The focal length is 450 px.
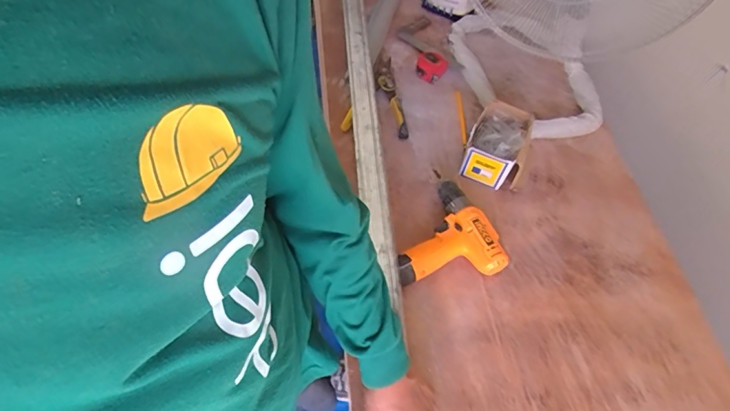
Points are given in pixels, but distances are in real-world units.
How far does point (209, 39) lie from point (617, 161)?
88.3cm

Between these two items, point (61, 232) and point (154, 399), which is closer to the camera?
point (61, 232)

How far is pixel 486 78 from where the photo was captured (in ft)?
3.269

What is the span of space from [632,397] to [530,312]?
178 mm

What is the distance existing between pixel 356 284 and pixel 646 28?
653 millimetres

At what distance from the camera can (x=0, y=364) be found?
0.196 meters

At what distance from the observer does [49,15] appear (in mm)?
171

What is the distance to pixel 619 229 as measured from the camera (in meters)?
0.804

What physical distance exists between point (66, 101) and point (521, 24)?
1.098 m

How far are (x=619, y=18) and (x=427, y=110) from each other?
14.81 inches

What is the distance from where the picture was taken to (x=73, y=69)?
0.182 metres

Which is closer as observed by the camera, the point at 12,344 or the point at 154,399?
the point at 12,344

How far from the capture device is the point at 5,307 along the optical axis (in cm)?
19.1

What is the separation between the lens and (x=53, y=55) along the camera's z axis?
17.5 cm

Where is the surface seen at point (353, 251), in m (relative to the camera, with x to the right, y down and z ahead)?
(-0.012, 0.050, 0.491)

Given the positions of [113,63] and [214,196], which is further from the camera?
[214,196]

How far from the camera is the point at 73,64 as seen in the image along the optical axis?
0.182 metres

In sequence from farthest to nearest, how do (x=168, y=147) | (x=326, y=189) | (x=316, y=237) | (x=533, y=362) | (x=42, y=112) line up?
(x=533, y=362), (x=316, y=237), (x=326, y=189), (x=168, y=147), (x=42, y=112)

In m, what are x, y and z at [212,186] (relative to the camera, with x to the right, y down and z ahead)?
(-0.082, -0.010, 0.243)

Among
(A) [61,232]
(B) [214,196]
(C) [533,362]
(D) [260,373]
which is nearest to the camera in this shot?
(A) [61,232]

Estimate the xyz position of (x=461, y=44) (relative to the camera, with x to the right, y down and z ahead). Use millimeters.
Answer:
(221, -369, 1041)

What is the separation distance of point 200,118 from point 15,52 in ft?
0.256

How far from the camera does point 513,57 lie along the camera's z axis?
1.066 m
